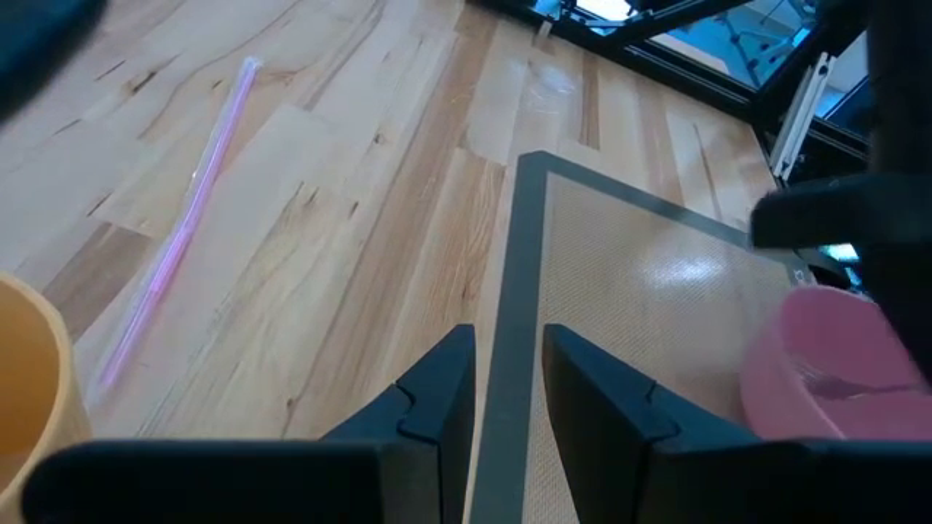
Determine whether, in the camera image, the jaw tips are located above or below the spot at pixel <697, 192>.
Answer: The jaw tips appear below the spot at pixel <697, 192> in the camera image.
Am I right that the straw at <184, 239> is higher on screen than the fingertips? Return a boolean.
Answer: True.
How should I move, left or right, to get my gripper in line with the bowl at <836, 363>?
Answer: Should be right.
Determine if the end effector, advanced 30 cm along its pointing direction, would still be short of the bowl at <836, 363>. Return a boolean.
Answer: false
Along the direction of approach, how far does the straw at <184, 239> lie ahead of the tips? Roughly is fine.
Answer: The straw at <184, 239> is 0.15 m ahead.
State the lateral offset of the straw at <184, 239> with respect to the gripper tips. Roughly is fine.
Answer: That's 0.17 m left.
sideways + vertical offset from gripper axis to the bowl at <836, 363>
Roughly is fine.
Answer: Move the gripper 0.26 m right and 0.13 m down.
